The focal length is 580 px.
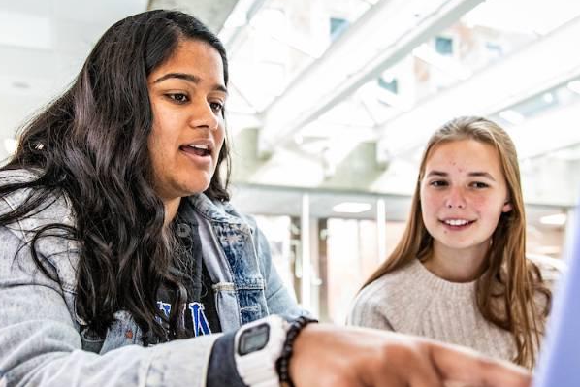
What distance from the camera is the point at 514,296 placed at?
1671 millimetres

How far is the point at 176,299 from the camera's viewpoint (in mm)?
1070

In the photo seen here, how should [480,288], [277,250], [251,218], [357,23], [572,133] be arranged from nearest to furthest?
[251,218], [480,288], [357,23], [572,133], [277,250]

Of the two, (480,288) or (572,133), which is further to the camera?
(572,133)

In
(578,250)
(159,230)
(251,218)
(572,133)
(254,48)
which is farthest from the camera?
(572,133)

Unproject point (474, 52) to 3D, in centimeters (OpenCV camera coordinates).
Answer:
(164, -124, 527)

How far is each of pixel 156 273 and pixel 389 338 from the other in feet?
2.09

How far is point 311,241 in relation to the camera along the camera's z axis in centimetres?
814

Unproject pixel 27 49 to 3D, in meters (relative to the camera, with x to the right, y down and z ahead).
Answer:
(-2.10, -1.15, 4.65)

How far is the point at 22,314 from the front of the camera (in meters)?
0.63

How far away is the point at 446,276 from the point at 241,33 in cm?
338

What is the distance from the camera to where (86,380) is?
52 cm

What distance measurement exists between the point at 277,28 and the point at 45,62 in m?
1.99

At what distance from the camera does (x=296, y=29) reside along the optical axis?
508 centimetres

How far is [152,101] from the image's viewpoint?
113 cm

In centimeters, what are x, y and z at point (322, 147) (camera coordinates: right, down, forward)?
(43, -60, 777)

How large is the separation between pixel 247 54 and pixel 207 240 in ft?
14.7

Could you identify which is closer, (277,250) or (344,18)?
(344,18)

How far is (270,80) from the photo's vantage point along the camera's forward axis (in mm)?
6450

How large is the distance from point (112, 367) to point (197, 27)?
85cm

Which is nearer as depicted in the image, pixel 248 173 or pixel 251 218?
pixel 251 218

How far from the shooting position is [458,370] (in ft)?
1.52

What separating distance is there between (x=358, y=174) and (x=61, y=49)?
4.39m
